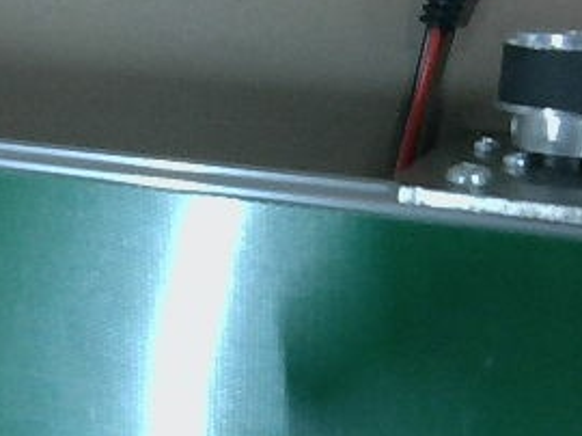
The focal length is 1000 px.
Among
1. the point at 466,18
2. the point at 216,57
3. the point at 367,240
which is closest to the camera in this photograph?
the point at 367,240

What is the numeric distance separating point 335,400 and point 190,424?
0.028m

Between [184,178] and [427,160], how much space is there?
7.2cm

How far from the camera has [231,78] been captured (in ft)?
0.774

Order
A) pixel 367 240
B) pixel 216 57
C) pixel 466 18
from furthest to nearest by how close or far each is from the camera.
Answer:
pixel 216 57 > pixel 466 18 > pixel 367 240

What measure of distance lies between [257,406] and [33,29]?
0.412 ft

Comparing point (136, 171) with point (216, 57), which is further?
point (216, 57)

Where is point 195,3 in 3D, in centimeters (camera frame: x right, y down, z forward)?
(-2.3, -5.1, 23.5)

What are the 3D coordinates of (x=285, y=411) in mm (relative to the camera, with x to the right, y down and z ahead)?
(-1, 33, 172)

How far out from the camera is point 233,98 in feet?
0.776

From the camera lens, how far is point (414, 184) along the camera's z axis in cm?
15.8

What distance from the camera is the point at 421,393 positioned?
0.163 meters

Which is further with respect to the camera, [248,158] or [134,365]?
[248,158]

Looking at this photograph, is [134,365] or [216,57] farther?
[216,57]

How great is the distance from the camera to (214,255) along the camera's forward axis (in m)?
0.170

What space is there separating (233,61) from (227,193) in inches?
2.97

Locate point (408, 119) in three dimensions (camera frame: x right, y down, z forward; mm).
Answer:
(26, -22, 220)

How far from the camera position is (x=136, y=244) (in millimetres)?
174

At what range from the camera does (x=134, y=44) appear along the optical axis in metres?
0.242

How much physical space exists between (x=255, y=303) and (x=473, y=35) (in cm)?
8.5

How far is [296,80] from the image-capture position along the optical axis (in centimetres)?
23.1

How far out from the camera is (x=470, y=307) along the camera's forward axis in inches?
6.18
